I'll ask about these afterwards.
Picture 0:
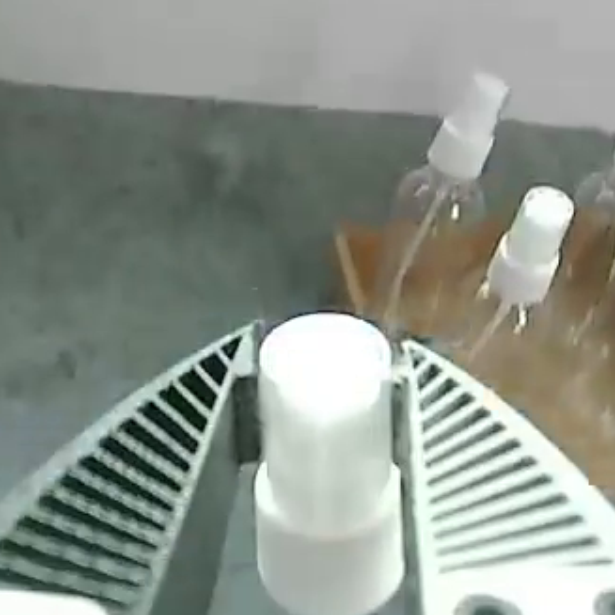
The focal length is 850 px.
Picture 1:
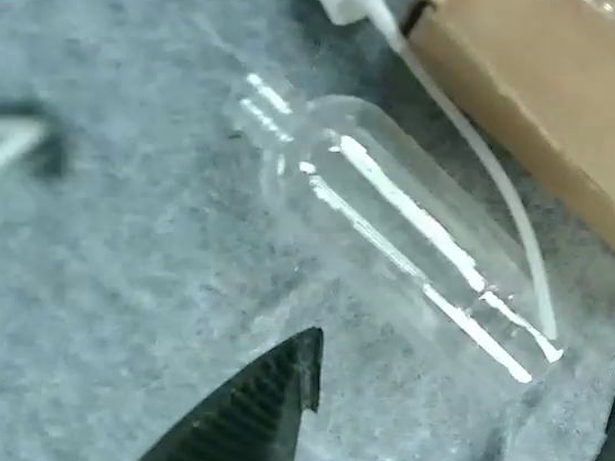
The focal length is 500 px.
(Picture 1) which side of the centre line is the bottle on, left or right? right
